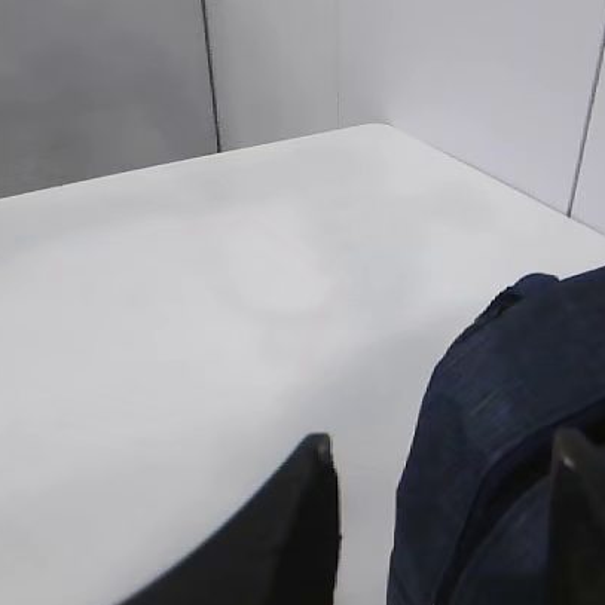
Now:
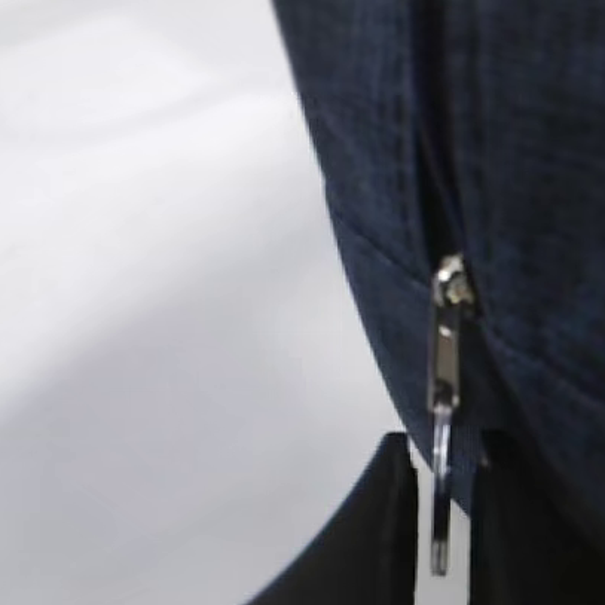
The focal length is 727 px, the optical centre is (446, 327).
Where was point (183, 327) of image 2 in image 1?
hidden
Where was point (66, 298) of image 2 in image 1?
[205, 494]
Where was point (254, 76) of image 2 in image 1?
[327, 326]
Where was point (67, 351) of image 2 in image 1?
[208, 535]
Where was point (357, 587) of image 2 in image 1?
on the gripper
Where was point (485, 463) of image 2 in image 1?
on the gripper
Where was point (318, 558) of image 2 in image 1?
on the gripper
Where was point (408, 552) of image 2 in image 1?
on the gripper
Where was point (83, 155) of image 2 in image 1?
[210, 374]
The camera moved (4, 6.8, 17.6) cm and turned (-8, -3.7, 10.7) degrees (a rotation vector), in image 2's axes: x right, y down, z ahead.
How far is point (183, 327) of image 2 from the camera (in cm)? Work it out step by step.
Match in image 1: hidden, so can't triangulate
Depth by eye: about 24.4 cm
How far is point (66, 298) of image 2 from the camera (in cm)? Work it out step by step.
Match in image 1: (205, 494)
Lens distortion: small
With the camera's turn undone = (205, 494) rotated by (8, 3.7, -10.7) degrees = (285, 424)
Disparity in x = 285 - 66 = 219 px
Pixels from centre = 285 - 446 = -161 px
Depth = (focal length * move right - pixels from centre * move ahead) / disparity = (727 * 4 - (-161) * 17.6) / 219 = (2908 - (-2833.6)) / 219 = 5741.6 / 219 = 26.2 cm
